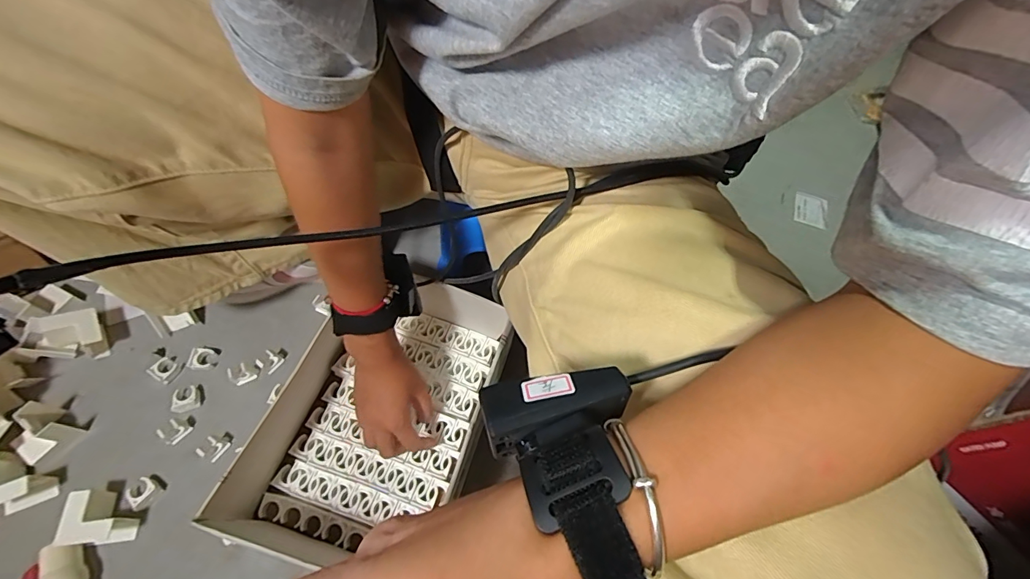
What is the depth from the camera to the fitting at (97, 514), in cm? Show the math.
Edge pixels: (59, 520), (140, 520)
Real size parallel to the image plane ≈ 8.8 cm
Apparent size = 140 − 59 = 81 px
Focal length ≈ 440 px
Distance from the camera = focal length × real size ÷ apparent size = 440 × 8.8 ÷ 81 = 47.8 cm
